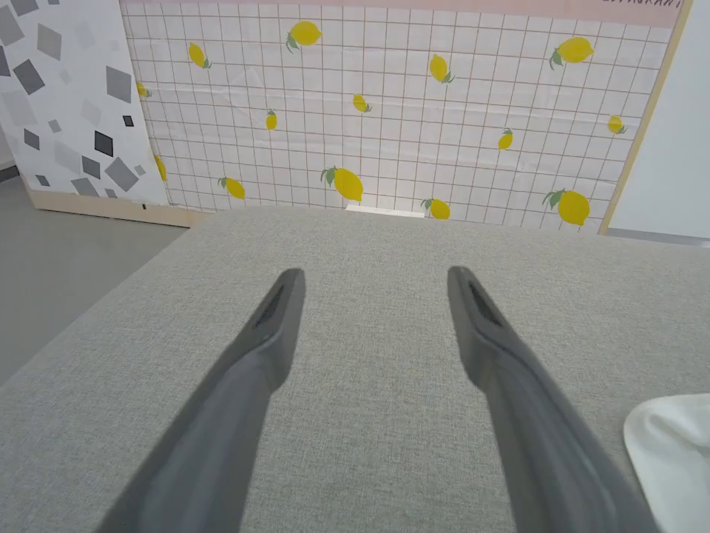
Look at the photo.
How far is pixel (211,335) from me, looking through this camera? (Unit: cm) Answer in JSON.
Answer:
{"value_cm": 28.6}
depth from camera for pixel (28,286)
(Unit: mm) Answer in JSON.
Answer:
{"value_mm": 970}
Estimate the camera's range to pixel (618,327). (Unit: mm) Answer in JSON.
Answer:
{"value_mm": 284}
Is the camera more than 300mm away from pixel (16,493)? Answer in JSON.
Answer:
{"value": false}
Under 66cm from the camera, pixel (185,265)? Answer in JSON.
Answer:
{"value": true}
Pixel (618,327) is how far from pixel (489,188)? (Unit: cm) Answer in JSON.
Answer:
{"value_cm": 70.1}
